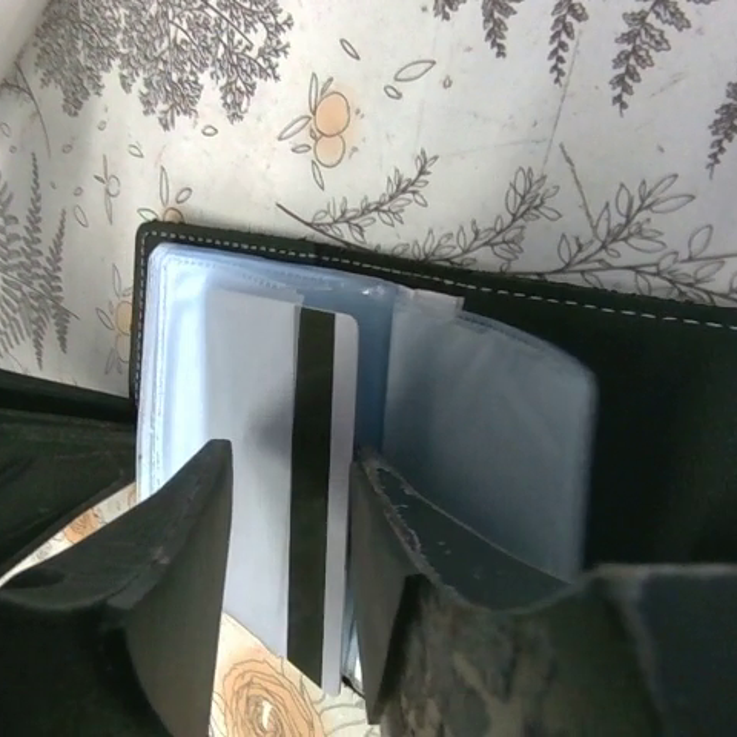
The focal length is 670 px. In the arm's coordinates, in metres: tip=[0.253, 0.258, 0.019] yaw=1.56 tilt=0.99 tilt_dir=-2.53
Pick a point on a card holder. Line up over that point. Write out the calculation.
Card holder: pixel (722, 380)
Spot straight below the gripper: (291, 456)
Offset right in the image ≈ 0.080 m
Offset up in the image ≈ 0.024 m
Image right, in the arm's axes = (cos(yaw), sin(yaw)) = (cos(1.56), sin(1.56)) = (0.011, 1.000)
Image up, in the arm's axes = (-sin(yaw), cos(yaw)) = (-1.000, 0.011)
Move = offset right * image right + offset up * image up = 0.080 * (0.011, 1.000) + 0.024 * (-1.000, 0.011) = (-0.023, 0.080) m
New position = tip + move = (0.253, 0.258) + (-0.023, 0.080) = (0.230, 0.338) m
Distance to move = sqrt((-0.023)^2 + 0.080^2) = 0.083 m
Lined up already (within 0.02 m)? 0.083 >= 0.02, so no
